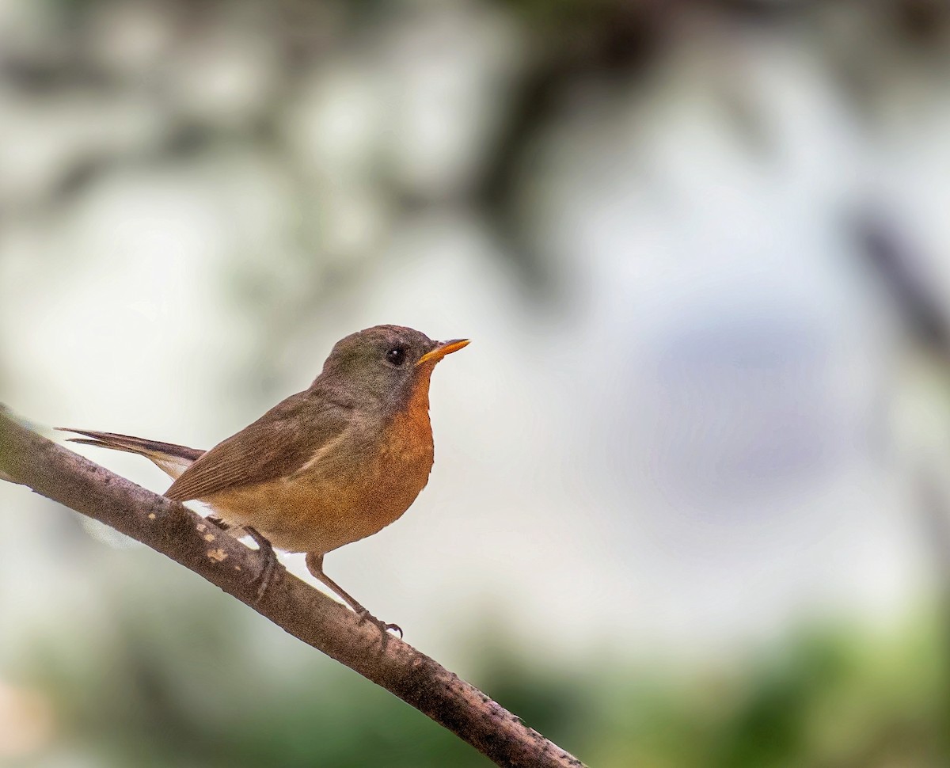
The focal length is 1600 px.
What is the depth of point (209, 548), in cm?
41.8
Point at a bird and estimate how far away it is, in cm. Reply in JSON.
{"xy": [317, 454], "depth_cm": 47.7}
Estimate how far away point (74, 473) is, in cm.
40.8
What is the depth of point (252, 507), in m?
0.469
